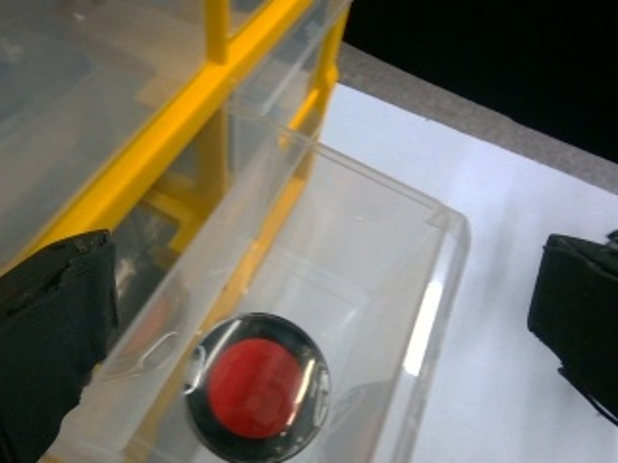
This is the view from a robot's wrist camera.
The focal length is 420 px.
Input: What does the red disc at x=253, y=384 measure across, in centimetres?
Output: Around 3.8 cm across.
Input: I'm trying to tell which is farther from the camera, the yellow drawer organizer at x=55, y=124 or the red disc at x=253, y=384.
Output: Farther: the red disc
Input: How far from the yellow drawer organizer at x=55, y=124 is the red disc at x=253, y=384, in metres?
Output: ~0.125 m
